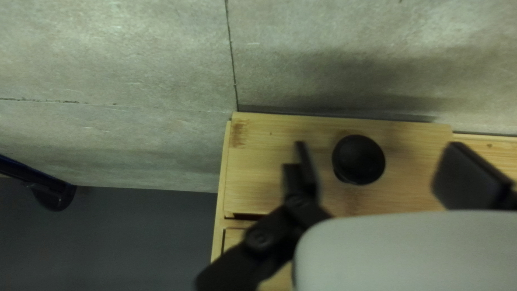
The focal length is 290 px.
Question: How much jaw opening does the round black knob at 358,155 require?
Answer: 0.033 m

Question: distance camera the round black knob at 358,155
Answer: 0.189 m

